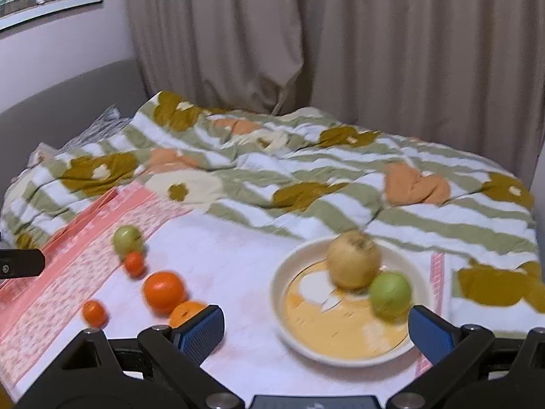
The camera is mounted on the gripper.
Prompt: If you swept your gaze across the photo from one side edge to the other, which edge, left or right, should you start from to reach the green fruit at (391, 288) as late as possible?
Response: Left

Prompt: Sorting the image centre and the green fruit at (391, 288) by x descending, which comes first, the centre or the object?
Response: The object

